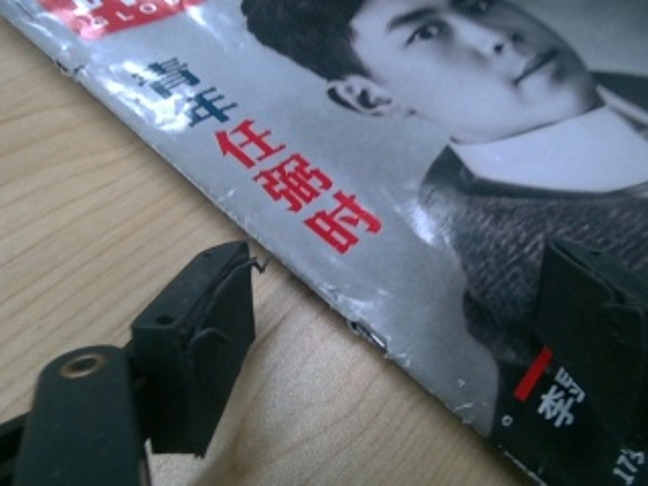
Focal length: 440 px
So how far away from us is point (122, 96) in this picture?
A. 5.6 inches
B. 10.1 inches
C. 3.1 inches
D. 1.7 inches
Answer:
A. 5.6 inches
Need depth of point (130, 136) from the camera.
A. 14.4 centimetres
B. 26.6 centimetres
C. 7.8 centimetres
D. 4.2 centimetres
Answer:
A. 14.4 centimetres
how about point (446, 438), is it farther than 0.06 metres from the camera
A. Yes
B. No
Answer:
A. Yes
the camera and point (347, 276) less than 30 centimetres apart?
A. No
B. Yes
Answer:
B. Yes
